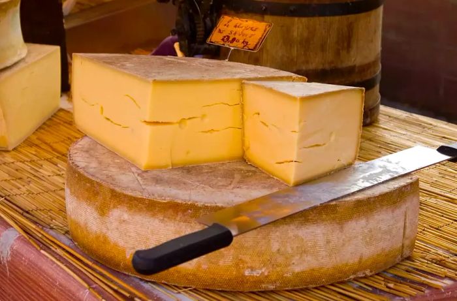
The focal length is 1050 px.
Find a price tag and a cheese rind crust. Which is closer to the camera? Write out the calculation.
Price tag: pixel (239, 33), depth ≈ 183.5 cm
Cheese rind crust: pixel (253, 254), depth ≈ 140.0 cm
Compare the depths: 140.0 < 183.5
Closer to the camera: cheese rind crust
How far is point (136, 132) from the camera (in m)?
1.497
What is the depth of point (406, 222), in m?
1.472
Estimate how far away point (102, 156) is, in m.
1.543
